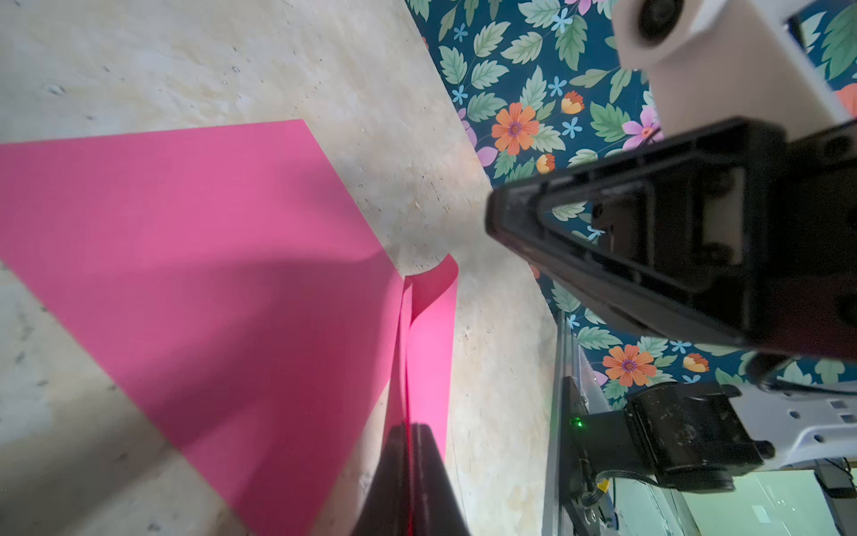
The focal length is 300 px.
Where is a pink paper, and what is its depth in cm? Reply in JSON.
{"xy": [194, 246], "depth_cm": 11.2}
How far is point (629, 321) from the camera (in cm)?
11.3
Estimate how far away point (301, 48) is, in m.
0.219
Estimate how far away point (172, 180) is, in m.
0.114
